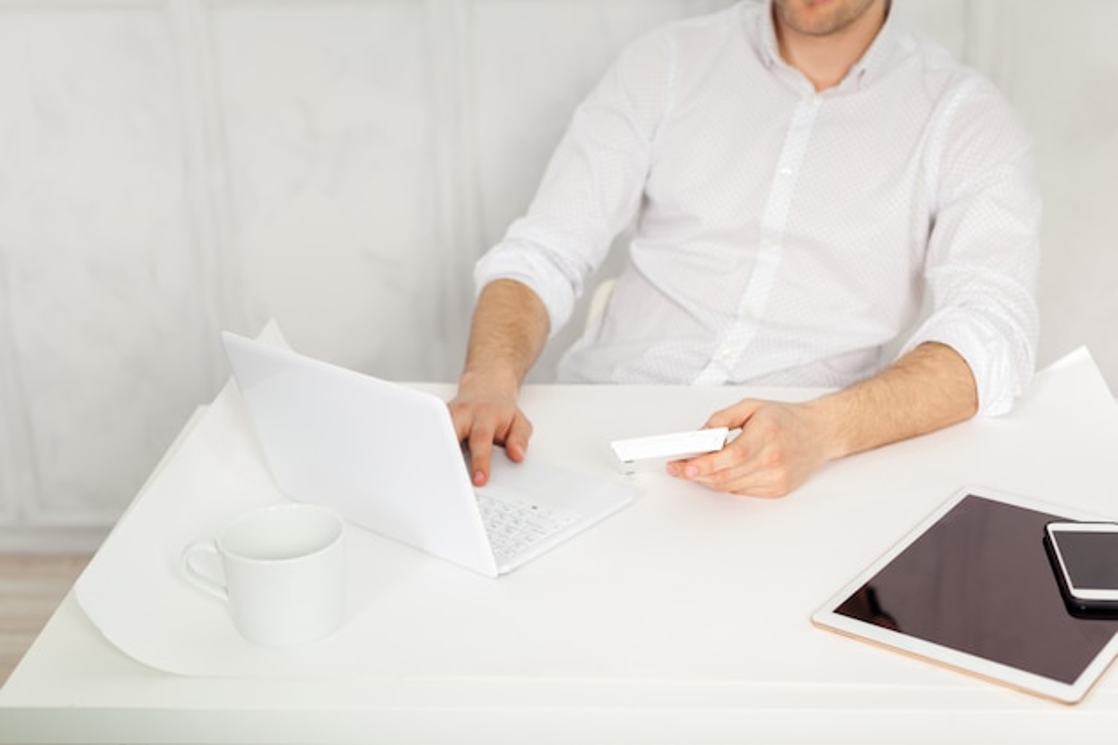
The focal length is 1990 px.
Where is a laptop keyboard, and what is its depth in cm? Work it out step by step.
Pixel: (518, 524)
Endpoints: (483, 520), (575, 520)
Size in the image = 575 - 483 = 92 px
True size ≈ 8.2 cm
Distance from the camera = focal length × true size / size in the image = 1990 × 8.2 / 92 = 177.4 cm
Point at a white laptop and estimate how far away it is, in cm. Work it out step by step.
Pixel: (404, 465)
Endpoints: (236, 379), (568, 536)
Size in the image = √((568 - 236)² + (536 - 379)²) = 367 px
True size ≈ 31.5 cm
Distance from the camera = focal length × true size / size in the image = 1990 × 31.5 / 367 = 170.8 cm
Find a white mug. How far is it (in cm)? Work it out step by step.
Pixel: (277, 572)
Endpoints: (183, 552), (345, 588)
Size in the image = √((345 - 183)² + (588 - 552)²) = 166 px
True size ≈ 13.1 cm
Distance from the camera = focal length × true size / size in the image = 1990 × 13.1 / 166 = 157.0 cm
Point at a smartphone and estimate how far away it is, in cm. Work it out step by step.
Pixel: (667, 447)
Endpoints: (615, 458), (734, 433)
Size in the image = √((734 - 615)² + (458 - 433)²) = 122 px
True size ≈ 11.0 cm
Distance from the camera = focal length × true size / size in the image = 1990 × 11.0 / 122 = 179.4 cm
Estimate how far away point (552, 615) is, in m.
1.607
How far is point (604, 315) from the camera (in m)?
2.566
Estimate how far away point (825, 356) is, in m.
2.390
